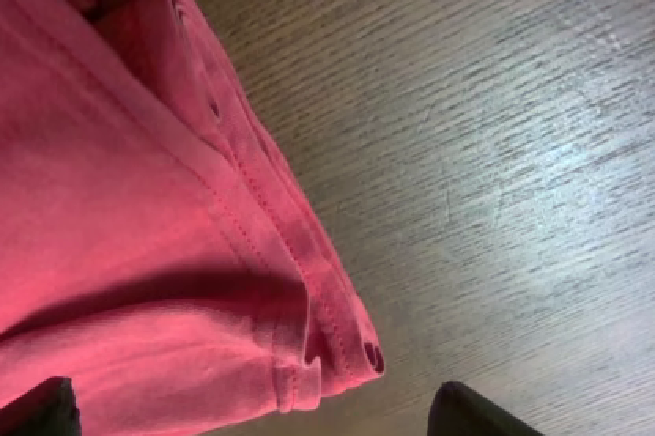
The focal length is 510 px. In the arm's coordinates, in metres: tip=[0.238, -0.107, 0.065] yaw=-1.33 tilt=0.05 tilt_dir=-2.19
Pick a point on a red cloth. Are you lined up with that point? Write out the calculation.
Red cloth: at (35, 221)
Where the gripper would land: (247, 228)
Gap right in the picture ~ -0.065 m
Gap up in the picture ~ 0.002 m
Picture right, in the arm's axes = (cos(yaw), sin(yaw)) = (cos(-1.33), sin(-1.33)) = (0.238, -0.971)
Picture up, in the arm's axes = (-sin(yaw), cos(yaw)) = (0.971, 0.238)
Move = gap right * picture right + gap up * picture up = -0.065 * (0.238, -0.971) + 0.002 * (0.971, 0.238) = (-0.014, 0.064) m
New position = tip + move = (0.238, -0.107) + (-0.014, 0.064) = (0.224, -0.043) m
Distance to move = sqrt((-0.014)**2 + 0.064**2) = 0.066 m
Lined up (within 0.02 m)? 0.066 >= 0.02, so no
